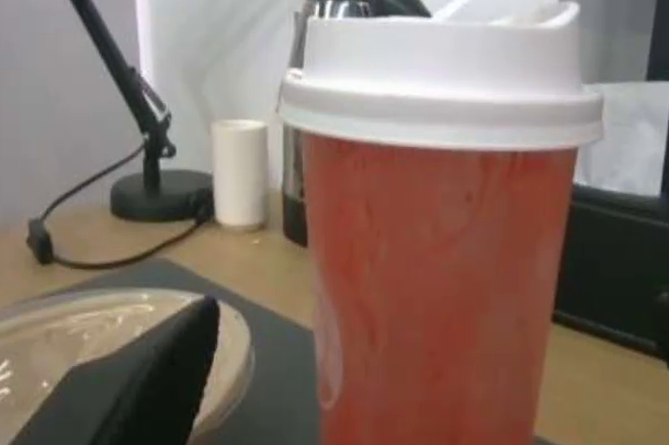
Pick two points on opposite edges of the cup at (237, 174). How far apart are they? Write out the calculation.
True size ≈ 7.0 cm
Endpoints: (213, 175), (266, 174)
Apparent size = √((266 - 213)² + (175 - 174)²) = 53 px
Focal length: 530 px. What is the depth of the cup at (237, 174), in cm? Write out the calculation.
Distance = focal length × true size / apparent size = 530 × 7.0 / 53 = 70.0 cm
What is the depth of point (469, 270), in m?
0.124
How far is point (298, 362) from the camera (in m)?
0.429
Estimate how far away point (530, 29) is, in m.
0.121
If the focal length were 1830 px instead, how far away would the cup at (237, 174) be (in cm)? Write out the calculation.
Distance = focal length × true size / apparent size = 1830 × 7.0 / 53 = 241.7 cm
